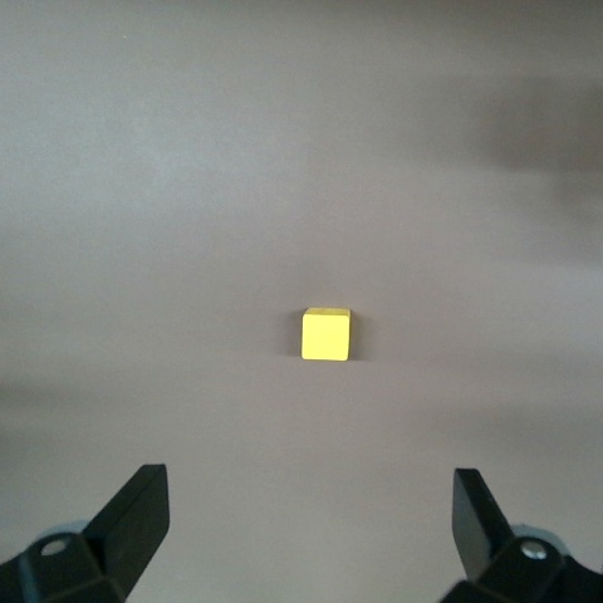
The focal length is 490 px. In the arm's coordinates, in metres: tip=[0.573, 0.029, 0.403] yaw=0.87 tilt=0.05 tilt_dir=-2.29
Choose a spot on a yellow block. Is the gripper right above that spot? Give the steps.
Yellow block: at (325, 325)
Going straight down, the gripper lands at: (350, 321)
Offset right in the picture ≈ -0.026 m
Offset up in the picture ≈ -0.005 m
Picture right, in the arm's axes = (cos(yaw), sin(yaw)) = (cos(0.87), sin(0.87)) = (0.645, 0.764)
Picture up, in the arm's axes = (-sin(yaw), cos(yaw)) = (-0.764, 0.645)
Move = offset right * picture right + offset up * picture up = -0.026 * (0.645, 0.764) + (-0.005) * (-0.764, 0.645) = (-0.013, -0.023) m
New position = tip + move = (0.573, 0.029) + (-0.013, -0.023) = (0.560, 0.006) m
Length of the move = sqrt((-0.013)^2 + (-0.023)^2) = 0.026 m
Lined up (within 0.02 m)? 0.026 >= 0.02, so no
